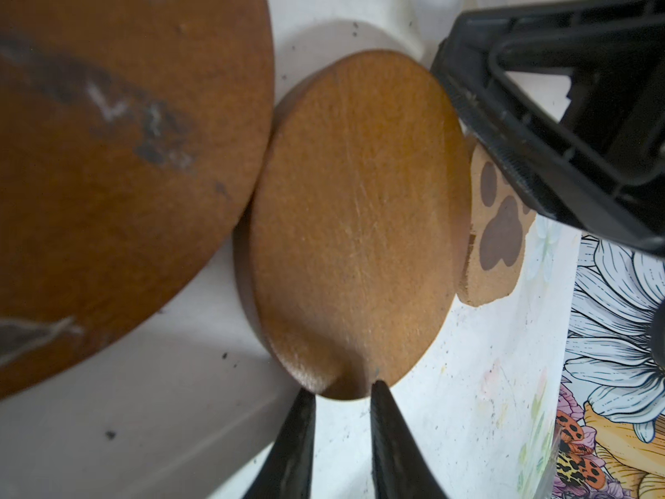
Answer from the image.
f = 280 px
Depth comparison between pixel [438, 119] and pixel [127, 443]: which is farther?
pixel [438, 119]

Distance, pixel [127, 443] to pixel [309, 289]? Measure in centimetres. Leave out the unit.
5.1

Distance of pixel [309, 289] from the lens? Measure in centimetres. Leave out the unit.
7.8

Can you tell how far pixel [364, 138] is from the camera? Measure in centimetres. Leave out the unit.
8.0

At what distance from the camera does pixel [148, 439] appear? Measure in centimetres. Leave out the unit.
6.9

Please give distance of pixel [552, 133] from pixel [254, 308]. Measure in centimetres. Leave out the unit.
9.6

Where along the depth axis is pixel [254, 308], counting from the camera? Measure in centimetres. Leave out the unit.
7.0

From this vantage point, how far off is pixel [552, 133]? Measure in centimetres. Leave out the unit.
7.9

